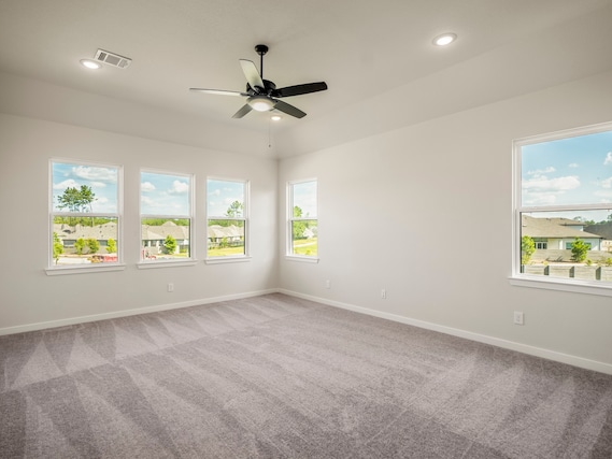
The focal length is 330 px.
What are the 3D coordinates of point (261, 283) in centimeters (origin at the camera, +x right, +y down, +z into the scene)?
(-87, 105, 639)

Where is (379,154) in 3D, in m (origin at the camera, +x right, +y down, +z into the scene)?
(1.08, -1.11, 4.89)

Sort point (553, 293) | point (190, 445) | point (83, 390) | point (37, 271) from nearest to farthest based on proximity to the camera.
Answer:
point (190, 445), point (83, 390), point (553, 293), point (37, 271)

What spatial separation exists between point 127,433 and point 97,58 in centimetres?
333

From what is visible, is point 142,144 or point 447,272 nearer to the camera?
point 447,272

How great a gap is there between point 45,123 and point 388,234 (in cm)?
480

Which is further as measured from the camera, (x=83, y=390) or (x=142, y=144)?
(x=142, y=144)

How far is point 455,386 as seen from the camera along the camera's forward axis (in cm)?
279

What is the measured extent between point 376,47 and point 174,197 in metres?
3.79

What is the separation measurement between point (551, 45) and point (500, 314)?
2.67 meters

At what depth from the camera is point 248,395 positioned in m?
2.58

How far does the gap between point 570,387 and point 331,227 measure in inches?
140

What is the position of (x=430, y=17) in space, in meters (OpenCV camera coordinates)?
(1.00, -1.71, 2.68)

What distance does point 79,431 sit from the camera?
2.08 metres

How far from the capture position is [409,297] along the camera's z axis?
4532 millimetres

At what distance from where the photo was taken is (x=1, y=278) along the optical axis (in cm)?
385

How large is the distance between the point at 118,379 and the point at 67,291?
2203 mm

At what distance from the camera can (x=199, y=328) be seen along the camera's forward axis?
167 inches

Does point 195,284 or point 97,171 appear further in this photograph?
point 195,284

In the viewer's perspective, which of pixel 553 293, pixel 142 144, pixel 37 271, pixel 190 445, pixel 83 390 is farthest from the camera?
pixel 142 144

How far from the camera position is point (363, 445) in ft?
6.63

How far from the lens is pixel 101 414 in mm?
2271

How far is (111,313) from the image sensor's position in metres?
4.60
